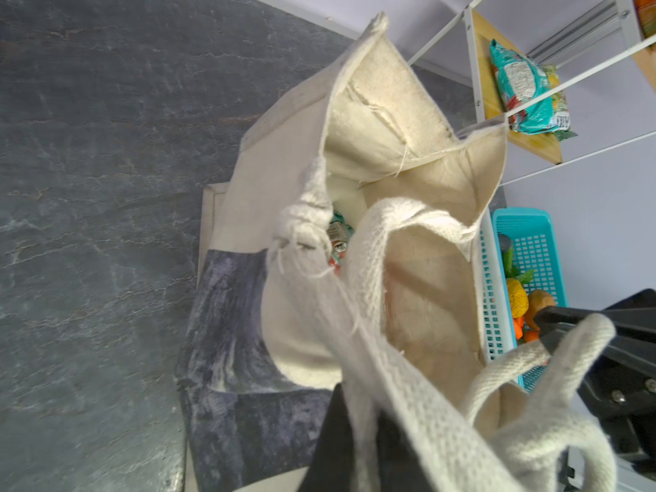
Prompt: Which is the more distant of point column 603, row 85 and point column 119, row 172?
Response: point column 603, row 85

Prompt: what is distance between point column 198, row 102 and point column 173, row 376
Response: 12.2 inches

Prompt: point column 94, row 90 or point column 371, row 39 nearer to camera
Response: point column 371, row 39

Prompt: Along the optical axis, what's the offset from point column 173, row 376 to point column 198, row 102?
Response: 2.1 inches

Prompt: Check whether the distance from the camera to point column 73, row 475 exceeds 22 inches.
Response: nope

Prompt: Tell me the distance between point column 371, row 39 and point column 73, row 475.
Response: 15.8 inches

Prompt: Judging from the image, how far is point column 603, row 85 from point column 119, row 172?
Response: 36.3 inches

